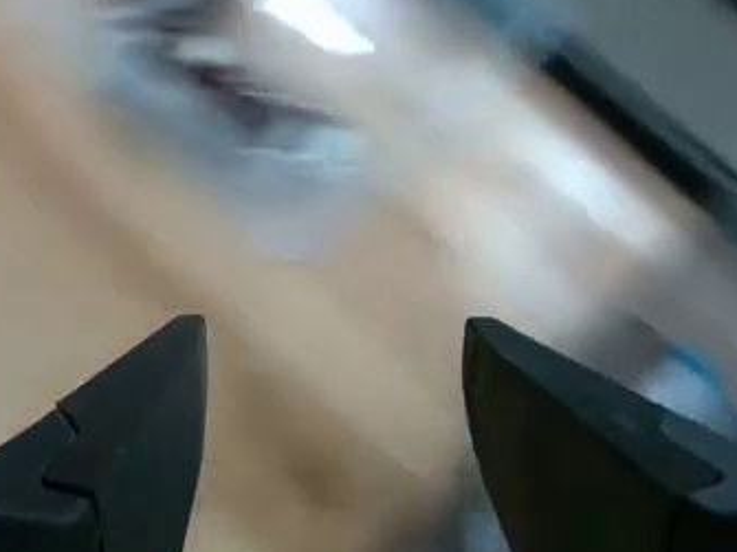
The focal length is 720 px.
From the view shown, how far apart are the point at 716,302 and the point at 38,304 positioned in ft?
0.938

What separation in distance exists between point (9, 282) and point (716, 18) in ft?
7.099

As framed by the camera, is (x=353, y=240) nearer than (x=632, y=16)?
Yes

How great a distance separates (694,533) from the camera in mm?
61

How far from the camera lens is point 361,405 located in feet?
0.881

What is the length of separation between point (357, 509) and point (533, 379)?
18.0 centimetres

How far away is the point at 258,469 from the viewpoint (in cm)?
24.6

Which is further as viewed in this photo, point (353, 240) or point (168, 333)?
point (353, 240)

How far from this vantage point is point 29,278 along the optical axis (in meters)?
0.246

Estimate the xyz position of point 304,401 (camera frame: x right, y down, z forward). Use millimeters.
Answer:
(-24, 45, 261)

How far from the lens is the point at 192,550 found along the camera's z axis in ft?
0.745

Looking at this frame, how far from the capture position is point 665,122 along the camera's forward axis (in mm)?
370

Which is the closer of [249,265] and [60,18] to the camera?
[249,265]

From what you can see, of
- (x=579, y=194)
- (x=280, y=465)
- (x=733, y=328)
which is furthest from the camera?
(x=579, y=194)

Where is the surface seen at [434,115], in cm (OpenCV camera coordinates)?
(3.1, -7.7, 34.6)

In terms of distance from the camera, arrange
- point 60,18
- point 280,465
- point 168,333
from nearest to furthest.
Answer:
point 168,333
point 280,465
point 60,18

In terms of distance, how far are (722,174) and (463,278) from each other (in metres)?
0.153

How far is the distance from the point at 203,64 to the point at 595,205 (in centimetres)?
19.4

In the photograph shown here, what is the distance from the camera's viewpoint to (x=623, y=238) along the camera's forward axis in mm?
349

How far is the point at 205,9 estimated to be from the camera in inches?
11.97

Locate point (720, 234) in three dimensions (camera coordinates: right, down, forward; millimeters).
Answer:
(170, -21, 369)

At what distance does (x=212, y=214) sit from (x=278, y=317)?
0.050 m

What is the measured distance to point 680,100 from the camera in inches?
70.91
